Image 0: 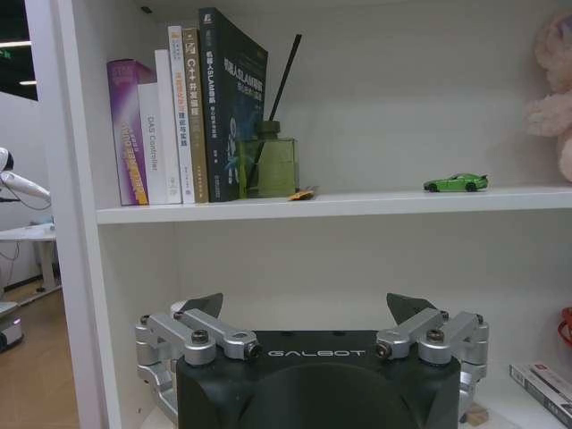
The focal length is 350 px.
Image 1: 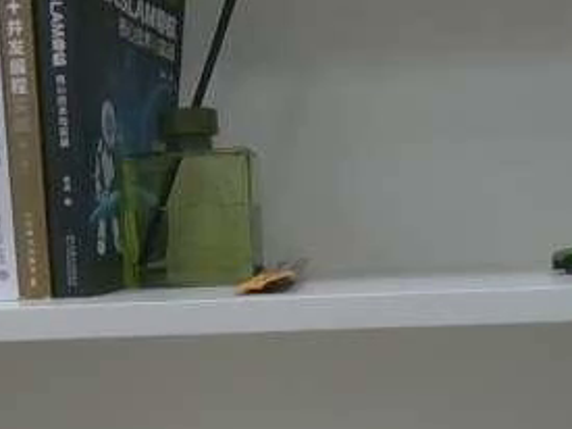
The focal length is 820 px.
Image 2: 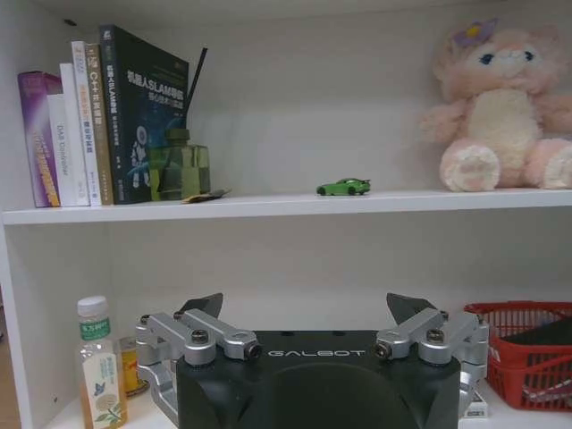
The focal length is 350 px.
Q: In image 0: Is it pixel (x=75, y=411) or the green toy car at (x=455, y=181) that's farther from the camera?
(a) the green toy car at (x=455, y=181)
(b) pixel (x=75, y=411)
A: (b)
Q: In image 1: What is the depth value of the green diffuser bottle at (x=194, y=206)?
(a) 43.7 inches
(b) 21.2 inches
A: (b)
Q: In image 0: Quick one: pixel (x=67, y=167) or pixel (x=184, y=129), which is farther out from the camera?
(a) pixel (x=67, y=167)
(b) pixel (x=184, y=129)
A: (a)
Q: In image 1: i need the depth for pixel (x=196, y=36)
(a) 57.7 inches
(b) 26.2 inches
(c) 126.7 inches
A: (b)
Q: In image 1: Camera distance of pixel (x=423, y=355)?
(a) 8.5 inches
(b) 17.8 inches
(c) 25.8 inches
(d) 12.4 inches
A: (c)
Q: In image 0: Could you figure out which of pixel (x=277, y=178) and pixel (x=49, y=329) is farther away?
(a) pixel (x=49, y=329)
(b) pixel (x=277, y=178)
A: (a)
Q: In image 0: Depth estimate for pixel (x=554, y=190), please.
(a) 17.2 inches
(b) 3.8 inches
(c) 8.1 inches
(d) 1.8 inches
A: (a)
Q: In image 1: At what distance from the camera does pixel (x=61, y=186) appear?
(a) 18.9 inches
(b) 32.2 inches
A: (a)
